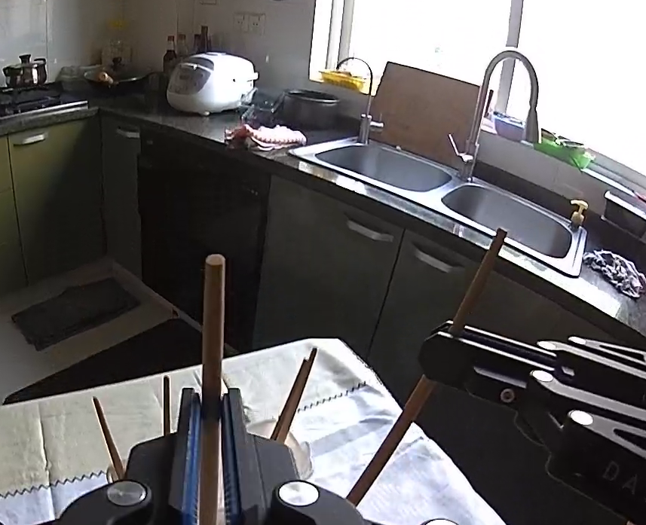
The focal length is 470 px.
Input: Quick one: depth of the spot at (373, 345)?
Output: approximately 120.5 centimetres
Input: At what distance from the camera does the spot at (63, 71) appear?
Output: approximately 185.5 centimetres
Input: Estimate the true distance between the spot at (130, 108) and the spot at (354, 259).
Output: approximately 105.5 centimetres
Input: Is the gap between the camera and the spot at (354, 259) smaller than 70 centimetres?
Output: no
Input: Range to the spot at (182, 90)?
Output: approximately 150.8 centimetres
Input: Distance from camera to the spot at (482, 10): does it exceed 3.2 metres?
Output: no
